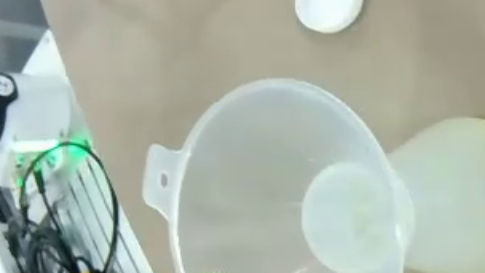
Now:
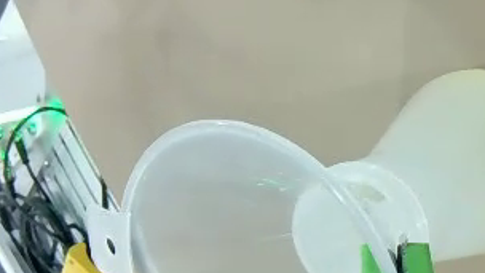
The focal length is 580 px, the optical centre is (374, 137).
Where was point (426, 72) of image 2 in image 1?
[426, 121]
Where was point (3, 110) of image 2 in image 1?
[27, 139]
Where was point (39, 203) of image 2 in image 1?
[49, 232]
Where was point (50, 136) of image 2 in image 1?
[68, 171]
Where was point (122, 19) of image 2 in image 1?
[157, 60]
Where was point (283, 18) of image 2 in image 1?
[304, 68]
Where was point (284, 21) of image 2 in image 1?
[305, 71]
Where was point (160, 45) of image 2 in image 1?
[190, 85]
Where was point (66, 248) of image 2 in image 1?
out of view
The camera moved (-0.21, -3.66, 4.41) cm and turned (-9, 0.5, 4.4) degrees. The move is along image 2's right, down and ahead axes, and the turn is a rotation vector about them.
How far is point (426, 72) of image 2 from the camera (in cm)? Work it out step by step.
Same point in image 1: (426, 121)
Lens distortion: small
Corrected for the turn = (426, 121) rotated by (9, -0.5, -4.4) degrees = (417, 25)
Parallax in y = 25 - 72 = -47 px
Pixels from centre = 25 - 137 = -112 px
Depth = (focal length × move down - pixels from centre × move ahead) / parallax = (580 × (-3.66) - (-112) × 4.41) / (-47) = (-2122.8 - (-493.92)) / (-47) = -1628.88 / (-47) = 34.7 cm
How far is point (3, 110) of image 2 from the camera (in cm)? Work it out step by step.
Same point in image 1: (27, 139)
Lens distortion: too large to triangulate
Depth by eye ≈ 66.3 cm
